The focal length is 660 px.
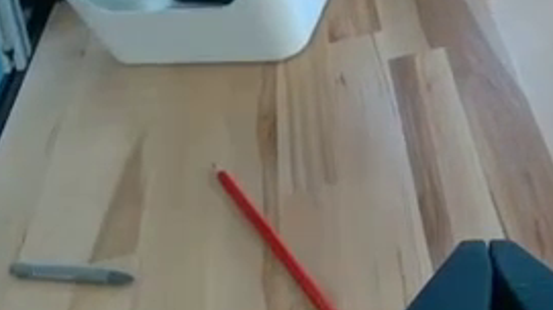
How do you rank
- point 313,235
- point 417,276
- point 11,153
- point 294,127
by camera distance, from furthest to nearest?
point 11,153 > point 294,127 > point 313,235 > point 417,276

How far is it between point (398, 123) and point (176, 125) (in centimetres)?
17.1

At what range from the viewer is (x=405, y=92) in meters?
0.468

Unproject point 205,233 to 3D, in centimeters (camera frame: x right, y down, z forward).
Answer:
(-4.2, 4.9, 43.8)

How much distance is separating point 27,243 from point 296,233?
0.617ft

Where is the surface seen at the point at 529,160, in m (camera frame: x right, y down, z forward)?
(0.156, 0.003, 0.390)

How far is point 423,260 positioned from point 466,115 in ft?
0.388

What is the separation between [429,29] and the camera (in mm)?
510

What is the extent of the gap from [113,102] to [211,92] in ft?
0.273

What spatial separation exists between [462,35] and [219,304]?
0.870 ft

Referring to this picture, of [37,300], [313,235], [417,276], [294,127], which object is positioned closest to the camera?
[417,276]

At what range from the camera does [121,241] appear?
1.501 ft

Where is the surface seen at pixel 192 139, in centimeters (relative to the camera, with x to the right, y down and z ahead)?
(-5.7, -1.1, 50.5)

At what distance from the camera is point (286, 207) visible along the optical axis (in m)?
0.431

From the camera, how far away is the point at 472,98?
442mm

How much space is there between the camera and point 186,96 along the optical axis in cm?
54.3

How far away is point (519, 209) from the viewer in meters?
0.368

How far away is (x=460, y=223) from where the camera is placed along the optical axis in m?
0.376

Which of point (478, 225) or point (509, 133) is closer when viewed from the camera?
point (478, 225)

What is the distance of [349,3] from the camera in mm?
567

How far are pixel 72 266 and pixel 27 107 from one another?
196 mm

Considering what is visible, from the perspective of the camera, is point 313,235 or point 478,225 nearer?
point 478,225

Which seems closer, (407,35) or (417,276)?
(417,276)
